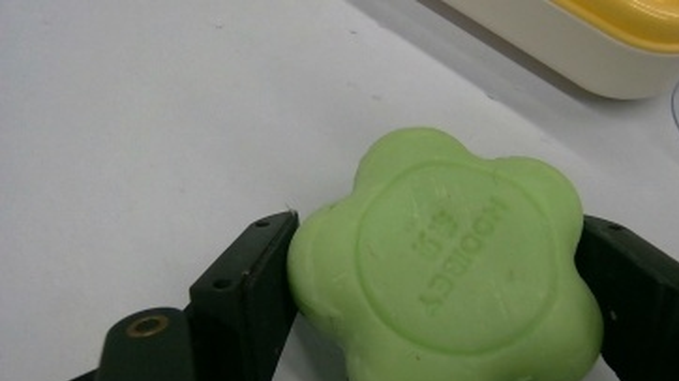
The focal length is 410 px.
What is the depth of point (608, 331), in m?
0.079
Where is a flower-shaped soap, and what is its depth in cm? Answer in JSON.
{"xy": [437, 282], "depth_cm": 6.7}
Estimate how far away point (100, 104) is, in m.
0.128
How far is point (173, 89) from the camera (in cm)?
13.1
